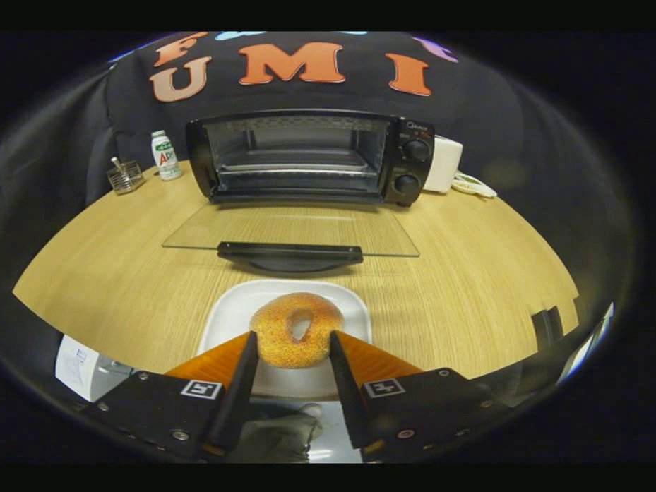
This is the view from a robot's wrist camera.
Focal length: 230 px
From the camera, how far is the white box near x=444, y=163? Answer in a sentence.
From the viewpoint of this photo, the white box near x=444, y=163 is 402 mm away.
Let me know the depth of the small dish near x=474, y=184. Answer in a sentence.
The camera is separated from the small dish near x=474, y=184 by 543 mm.
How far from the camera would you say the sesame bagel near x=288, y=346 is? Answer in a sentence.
The sesame bagel near x=288, y=346 has a depth from the camera of 128 mm.
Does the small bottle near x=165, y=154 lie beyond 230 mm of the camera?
yes
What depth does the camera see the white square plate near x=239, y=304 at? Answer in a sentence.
The camera sees the white square plate near x=239, y=304 at a depth of 195 mm.
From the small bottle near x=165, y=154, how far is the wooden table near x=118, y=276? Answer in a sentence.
Between the small bottle near x=165, y=154 and the wooden table near x=118, y=276, the distance is 475 mm.
